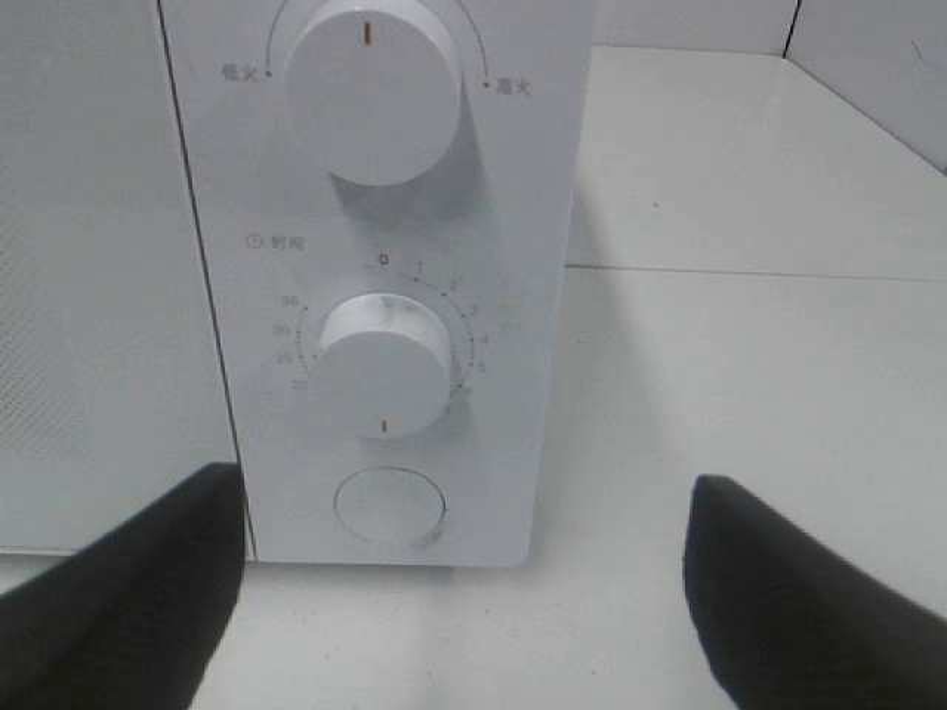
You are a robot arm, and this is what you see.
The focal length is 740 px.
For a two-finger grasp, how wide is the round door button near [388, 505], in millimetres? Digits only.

35

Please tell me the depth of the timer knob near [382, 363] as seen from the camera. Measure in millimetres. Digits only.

188

